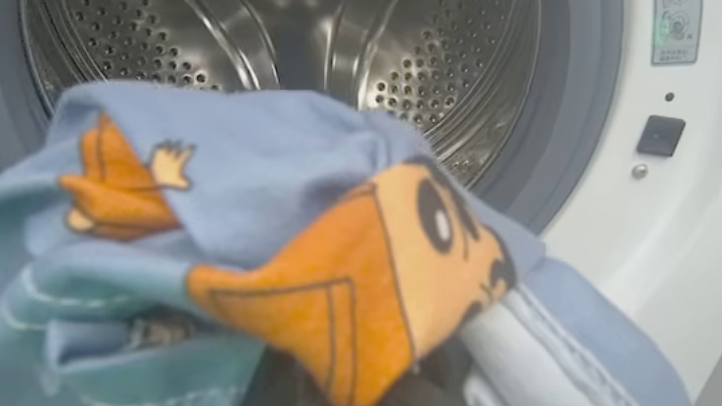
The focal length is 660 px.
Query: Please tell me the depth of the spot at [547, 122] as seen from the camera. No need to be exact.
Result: 0.34 m.
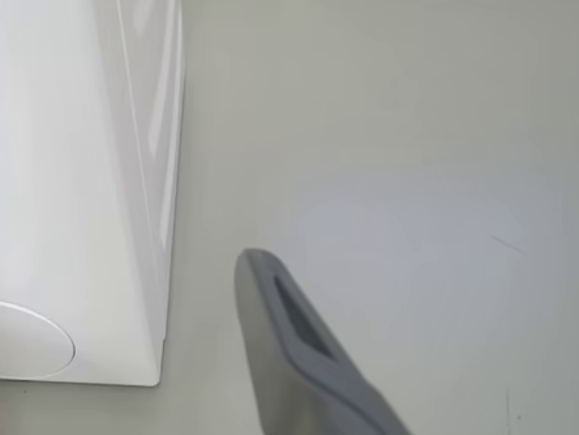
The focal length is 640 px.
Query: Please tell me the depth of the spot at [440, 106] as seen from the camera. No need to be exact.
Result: 0.69 m.
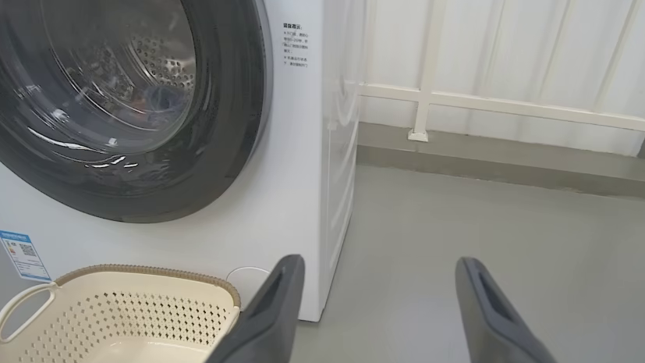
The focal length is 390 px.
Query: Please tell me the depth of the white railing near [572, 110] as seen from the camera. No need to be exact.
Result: 1.16 m.
